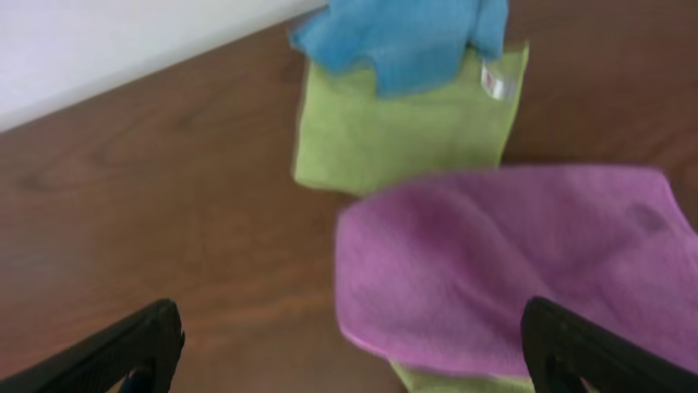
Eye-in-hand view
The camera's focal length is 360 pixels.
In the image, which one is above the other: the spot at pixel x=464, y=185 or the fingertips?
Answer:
the spot at pixel x=464, y=185
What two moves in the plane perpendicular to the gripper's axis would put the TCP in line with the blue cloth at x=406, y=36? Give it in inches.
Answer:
right 2.1 in, then up 2.7 in
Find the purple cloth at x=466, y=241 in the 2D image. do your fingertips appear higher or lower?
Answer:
lower
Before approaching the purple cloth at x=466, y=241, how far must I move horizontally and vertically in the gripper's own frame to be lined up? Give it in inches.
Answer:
right 3.2 in, then down 2.3 in
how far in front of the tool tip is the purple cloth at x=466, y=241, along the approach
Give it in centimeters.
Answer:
13.7 cm
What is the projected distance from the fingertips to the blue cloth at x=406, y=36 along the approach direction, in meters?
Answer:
0.276 m
